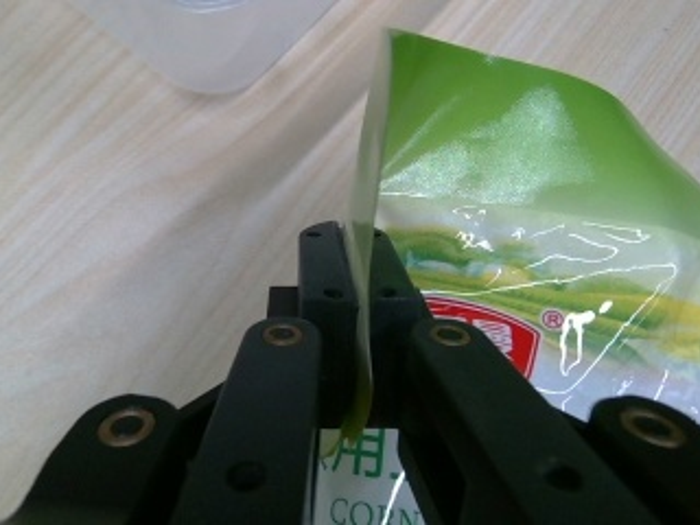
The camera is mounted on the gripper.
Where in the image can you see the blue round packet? not visible
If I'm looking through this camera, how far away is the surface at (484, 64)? 16.3 centimeters
